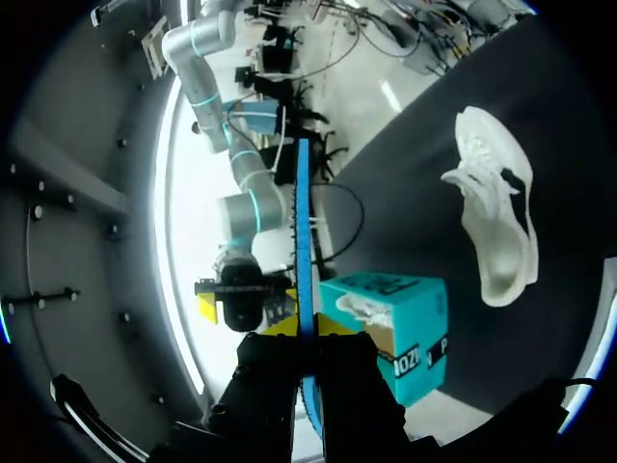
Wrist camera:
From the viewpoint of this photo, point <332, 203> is 86.2 centimeters away.
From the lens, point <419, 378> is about 30.8 centimeters away.
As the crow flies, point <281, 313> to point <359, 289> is 241.6 centimeters.
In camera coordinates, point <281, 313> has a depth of 264.0 centimeters.
